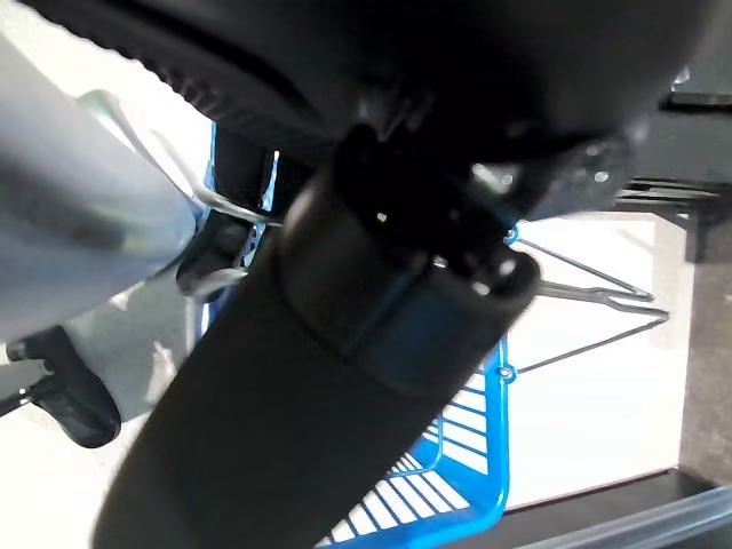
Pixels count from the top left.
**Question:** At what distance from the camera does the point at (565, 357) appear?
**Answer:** About 60.0cm.

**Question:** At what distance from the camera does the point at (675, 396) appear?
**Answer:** About 68.6cm.

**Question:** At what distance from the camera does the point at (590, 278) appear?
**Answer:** About 59.5cm.

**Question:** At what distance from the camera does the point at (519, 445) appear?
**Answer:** About 59.6cm.

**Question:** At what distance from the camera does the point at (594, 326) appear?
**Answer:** About 60.9cm.

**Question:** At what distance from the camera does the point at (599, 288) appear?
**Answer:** About 60.3cm.

